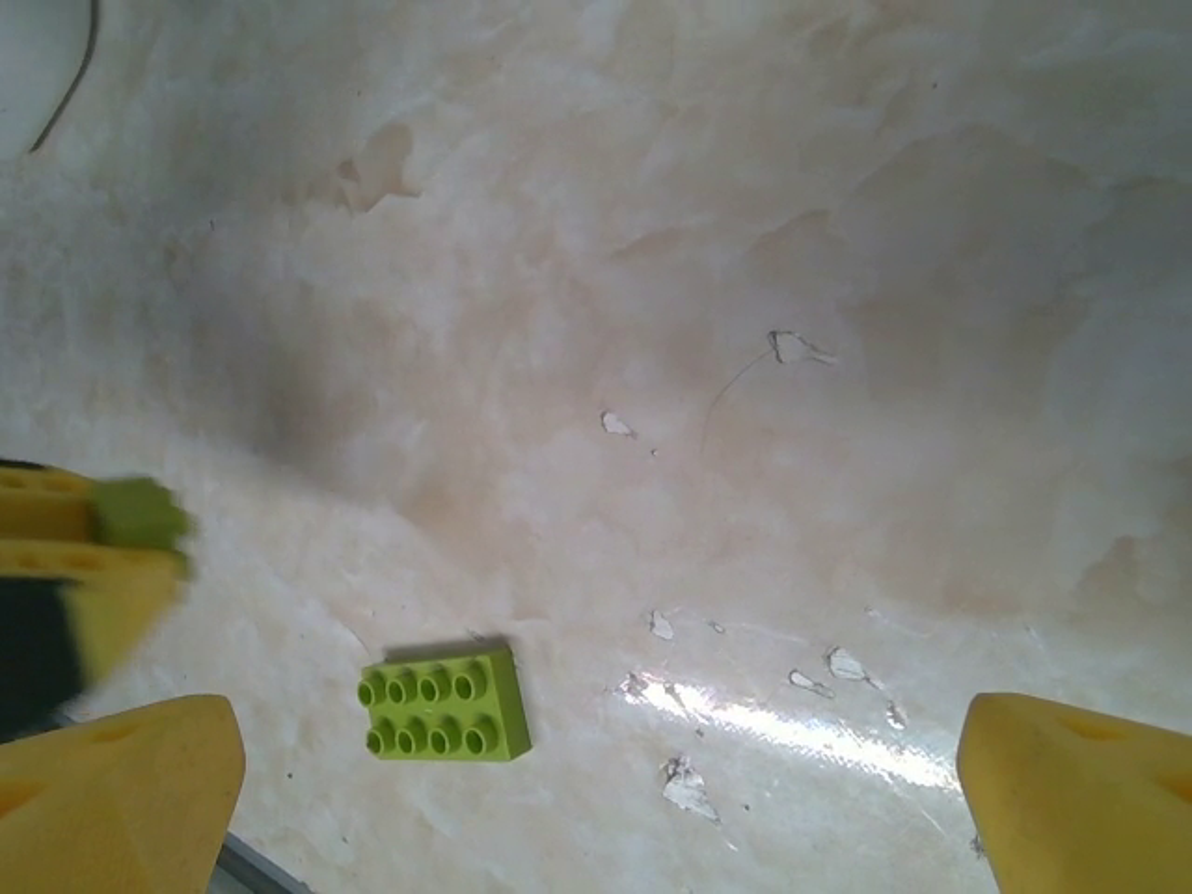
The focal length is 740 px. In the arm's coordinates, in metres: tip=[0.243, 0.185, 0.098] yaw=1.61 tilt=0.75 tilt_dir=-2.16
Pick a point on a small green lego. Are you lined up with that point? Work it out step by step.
Small green lego: at (449, 708)
Where the gripper would land if lowered straight down: (835, 600)
Gap right in the picture ~ -0.115 m
Gap up in the picture ~ -0.048 m
Picture right, in the arm's axes = (cos(yaw), sin(yaw)) = (cos(1.61), sin(1.61)) = (-0.039, 0.999)
Picture up, in the arm's axes = (-sin(yaw), cos(yaw)) = (-0.999, -0.039)
Move = gap right * picture right + gap up * picture up = -0.115 * (-0.039, 0.999) + (-0.048) * (-0.999, -0.039) = (0.052, -0.113) m
Target = tip + move = (0.243, 0.185) + (0.052, -0.113) = (0.295, 0.072) m
Distance to move = sqrt(0.052**2 + (-0.113)**2) = 0.124 m
Lined up (within 0.02 m)? 0.124 >= 0.02, so no
